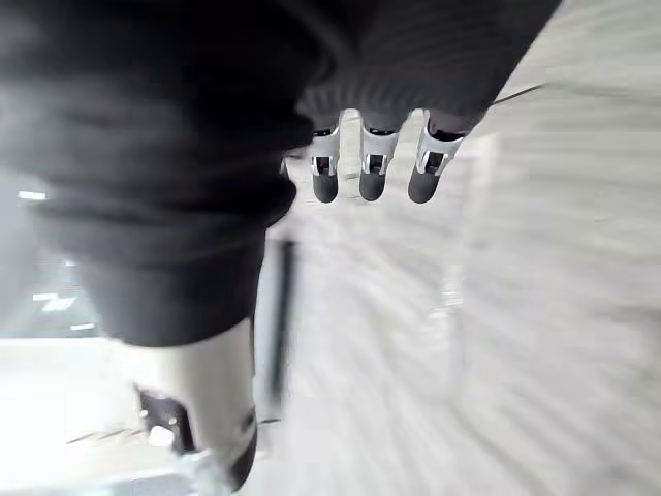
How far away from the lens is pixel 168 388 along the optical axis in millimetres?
73

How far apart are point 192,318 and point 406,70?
70mm

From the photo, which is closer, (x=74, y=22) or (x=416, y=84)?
(x=74, y=22)

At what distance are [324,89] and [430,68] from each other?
0.075ft

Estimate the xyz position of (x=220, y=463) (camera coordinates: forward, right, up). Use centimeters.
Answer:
(8.6, -2.8, -5.6)

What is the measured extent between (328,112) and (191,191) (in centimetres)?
5.3

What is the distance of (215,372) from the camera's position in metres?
0.075

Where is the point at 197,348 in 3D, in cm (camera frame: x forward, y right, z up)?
(7.1, -2.8, -2.0)

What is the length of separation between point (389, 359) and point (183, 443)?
1005 millimetres

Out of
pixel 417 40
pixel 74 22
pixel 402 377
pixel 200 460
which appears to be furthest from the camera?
pixel 402 377

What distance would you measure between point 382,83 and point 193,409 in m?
0.088

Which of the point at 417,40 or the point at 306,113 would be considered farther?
the point at 306,113

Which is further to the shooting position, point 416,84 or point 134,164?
point 416,84

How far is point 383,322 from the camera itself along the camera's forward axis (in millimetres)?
1057

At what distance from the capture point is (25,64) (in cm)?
4.0

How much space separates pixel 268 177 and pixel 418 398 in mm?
976

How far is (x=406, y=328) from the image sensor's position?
963 mm

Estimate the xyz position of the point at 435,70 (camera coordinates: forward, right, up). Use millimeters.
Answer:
(68, 25, 41)

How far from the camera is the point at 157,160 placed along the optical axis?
5.0 centimetres

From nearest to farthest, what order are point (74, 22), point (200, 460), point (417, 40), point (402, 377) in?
point (74, 22) → point (417, 40) → point (200, 460) → point (402, 377)

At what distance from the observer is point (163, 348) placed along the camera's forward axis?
69 mm

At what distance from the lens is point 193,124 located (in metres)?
0.048

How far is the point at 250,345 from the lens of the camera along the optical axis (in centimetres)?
8.2
